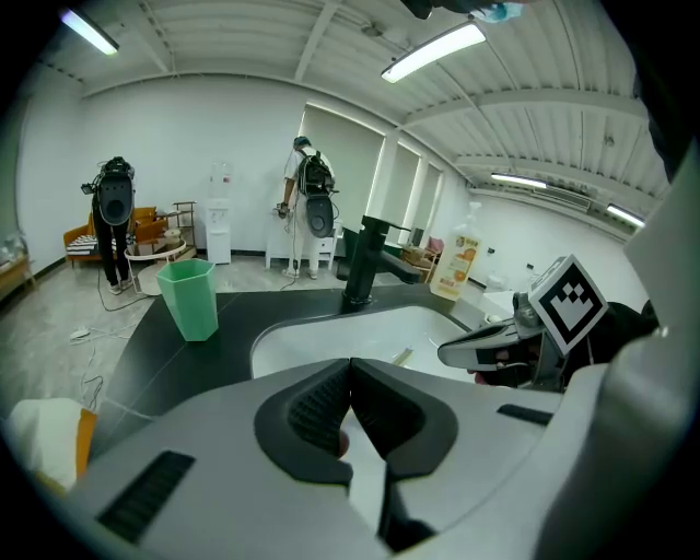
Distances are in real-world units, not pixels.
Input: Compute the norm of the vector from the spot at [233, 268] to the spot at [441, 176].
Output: 5.01 m
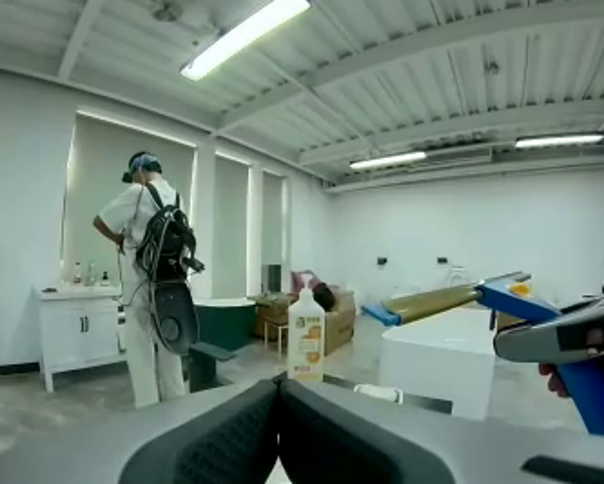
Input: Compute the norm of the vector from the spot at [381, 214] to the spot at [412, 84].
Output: 2.74 m
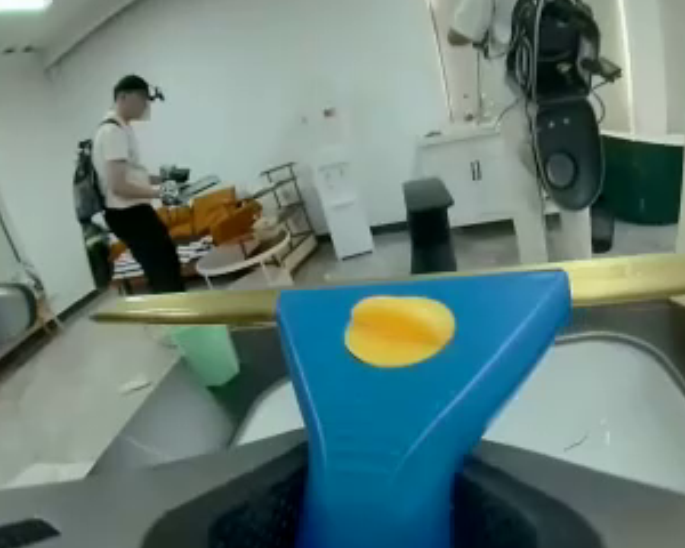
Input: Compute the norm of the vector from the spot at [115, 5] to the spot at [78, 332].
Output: 3.20 m
